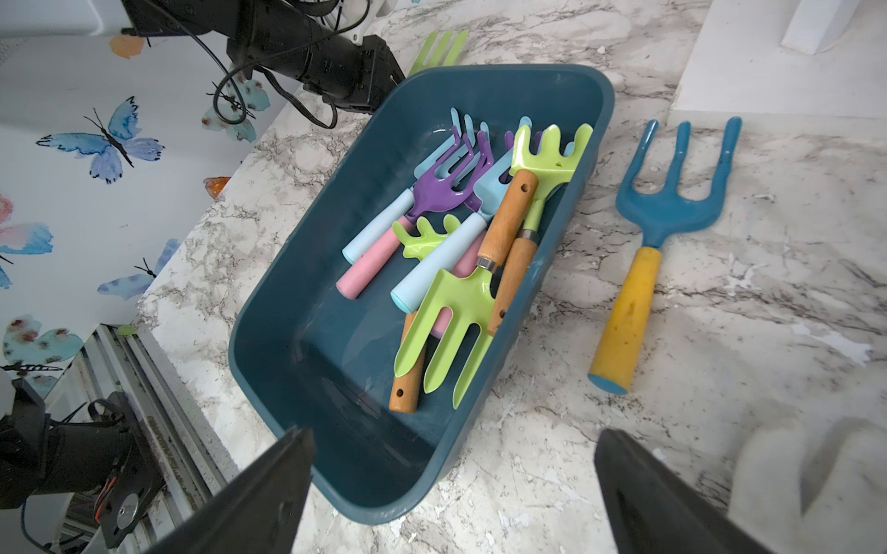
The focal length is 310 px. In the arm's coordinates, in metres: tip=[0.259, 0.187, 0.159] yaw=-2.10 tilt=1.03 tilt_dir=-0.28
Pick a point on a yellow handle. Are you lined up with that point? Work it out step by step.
Yellow handle: at (614, 362)
Going straight down, the gripper lands at: (528, 460)
Error right in the picture: about 0.065 m
Error up in the picture: about 0.051 m
Picture right, in the arm's axes = (cos(yaw), sin(yaw)) = (cos(-2.10), sin(-2.10)) = (-0.505, -0.863)
Picture up, in the arm's axes = (-sin(yaw), cos(yaw)) = (0.863, -0.505)
Move = error right * picture right + error up * picture up = 0.065 * (-0.505, -0.863) + 0.051 * (0.863, -0.505) = (0.011, -0.082) m
Target = tip + move = (0.259, 0.187) + (0.011, -0.082) = (0.270, 0.105) m
Length of the move = sqrt(0.011^2 + (-0.082)^2) = 0.083 m
Lined up (within 0.02 m)? 0.083 >= 0.02, so no
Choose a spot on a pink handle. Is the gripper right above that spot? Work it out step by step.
Pink handle: at (361, 272)
Going straight down, the gripper lands at: (528, 460)
Error right in the picture: about -0.142 m
Error up in the picture: about 0.154 m
Picture right, in the arm's axes = (cos(yaw), sin(yaw)) = (cos(-2.10), sin(-2.10)) = (-0.505, -0.863)
Picture up, in the arm's axes = (-sin(yaw), cos(yaw)) = (0.863, -0.505)
Move = error right * picture right + error up * picture up = -0.142 * (-0.505, -0.863) + 0.154 * (0.863, -0.505) = (0.205, 0.045) m
Target = tip + move = (0.259, 0.187) + (0.205, 0.045) = (0.464, 0.232) m
Length of the move = sqrt(0.205^2 + 0.045^2) = 0.210 m
Lined up (within 0.02 m)? 0.210 >= 0.02, so no
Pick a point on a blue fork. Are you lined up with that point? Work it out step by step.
Blue fork: at (666, 214)
Going straight down, the gripper lands at: (528, 460)
Error right in the picture: about 0.126 m
Error up in the picture: about 0.153 m
Picture right, in the arm's axes = (cos(yaw), sin(yaw)) = (cos(-2.10), sin(-2.10)) = (-0.505, -0.863)
Picture up, in the arm's axes = (-sin(yaw), cos(yaw)) = (0.863, -0.505)
Move = error right * picture right + error up * picture up = 0.126 * (-0.505, -0.863) + 0.153 * (0.863, -0.505) = (0.068, -0.186) m
Target = tip + move = (0.259, 0.187) + (0.068, -0.186) = (0.327, 0.001) m
Length of the move = sqrt(0.068^2 + (-0.186)^2) = 0.198 m
Lined up (within 0.02 m)? 0.198 >= 0.02, so no
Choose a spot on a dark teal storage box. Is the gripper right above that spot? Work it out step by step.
Dark teal storage box: at (315, 345)
Going straight down, the gripper lands at: (528, 460)
Error right in the picture: about -0.214 m
Error up in the picture: about 0.100 m
Picture right, in the arm's axes = (cos(yaw), sin(yaw)) = (cos(-2.10), sin(-2.10)) = (-0.505, -0.863)
Picture up, in the arm's axes = (-sin(yaw), cos(yaw)) = (0.863, -0.505)
Move = error right * picture right + error up * picture up = -0.214 * (-0.505, -0.863) + 0.100 * (0.863, -0.505) = (0.194, 0.134) m
Target = tip + move = (0.259, 0.187) + (0.194, 0.134) = (0.453, 0.321) m
Length of the move = sqrt(0.194^2 + 0.134^2) = 0.236 m
Lined up (within 0.02 m)? 0.236 >= 0.02, so no
